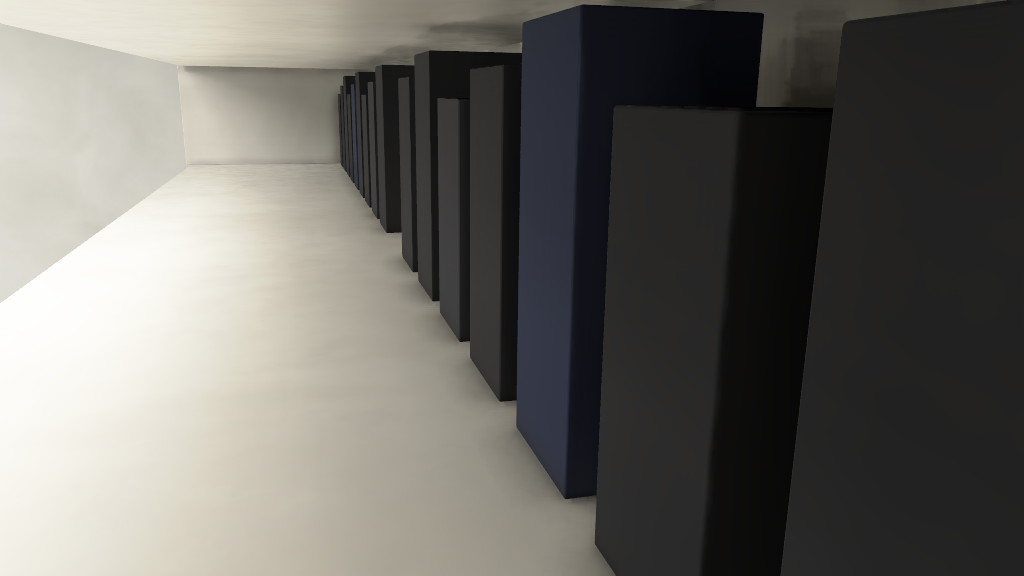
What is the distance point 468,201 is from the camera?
34.09 inches

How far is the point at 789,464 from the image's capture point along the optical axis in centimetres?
36.3

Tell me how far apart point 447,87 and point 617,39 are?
562 mm

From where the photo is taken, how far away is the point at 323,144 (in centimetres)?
307.8

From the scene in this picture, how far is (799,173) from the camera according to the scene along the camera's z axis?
32.6 centimetres

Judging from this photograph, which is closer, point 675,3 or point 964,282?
point 964,282

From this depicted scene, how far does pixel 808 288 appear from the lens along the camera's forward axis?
341 mm

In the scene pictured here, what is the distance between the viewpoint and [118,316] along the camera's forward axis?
990 mm

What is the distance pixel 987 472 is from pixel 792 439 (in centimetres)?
15.6

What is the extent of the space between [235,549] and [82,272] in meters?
0.92

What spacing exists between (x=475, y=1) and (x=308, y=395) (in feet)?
1.39

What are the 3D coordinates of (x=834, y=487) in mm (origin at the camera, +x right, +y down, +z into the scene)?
(112, 69, 266)

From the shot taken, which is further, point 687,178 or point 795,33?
point 795,33

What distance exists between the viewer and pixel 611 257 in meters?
0.45

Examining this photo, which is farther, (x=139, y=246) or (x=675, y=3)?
(x=139, y=246)

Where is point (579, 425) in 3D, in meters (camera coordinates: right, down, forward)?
(0.048, 0.098, 0.543)

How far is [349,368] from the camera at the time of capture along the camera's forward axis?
81.4 centimetres

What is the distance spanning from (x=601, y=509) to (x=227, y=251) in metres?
1.10

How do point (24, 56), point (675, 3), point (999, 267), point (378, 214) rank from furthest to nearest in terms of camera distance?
point (24, 56)
point (378, 214)
point (675, 3)
point (999, 267)

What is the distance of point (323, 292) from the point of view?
112.2 centimetres

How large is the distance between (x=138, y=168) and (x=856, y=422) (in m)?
3.79

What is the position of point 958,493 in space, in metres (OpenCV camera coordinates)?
(0.126, 0.058, 0.215)

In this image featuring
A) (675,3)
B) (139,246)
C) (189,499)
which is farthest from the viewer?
(139,246)
